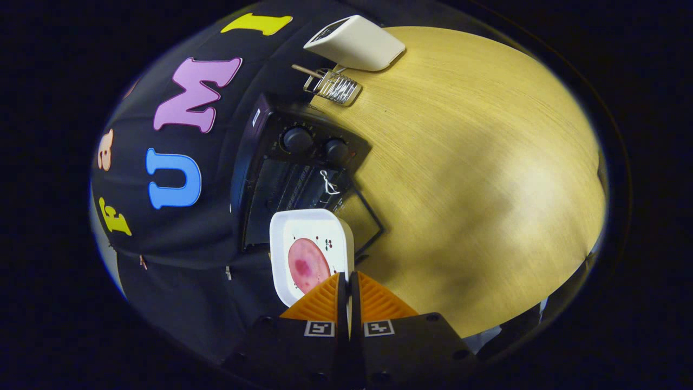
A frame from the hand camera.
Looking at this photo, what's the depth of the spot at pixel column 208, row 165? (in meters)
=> Roughly 0.567 meters.
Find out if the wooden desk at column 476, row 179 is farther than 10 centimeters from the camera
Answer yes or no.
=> Yes.
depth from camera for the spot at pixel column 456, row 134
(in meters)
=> About 0.205 meters.
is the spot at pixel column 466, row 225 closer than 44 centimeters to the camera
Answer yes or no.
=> Yes.
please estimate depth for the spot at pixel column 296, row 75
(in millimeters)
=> 501 millimeters from the camera.
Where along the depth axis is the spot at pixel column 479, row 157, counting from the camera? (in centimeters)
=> Around 18.4 centimeters.
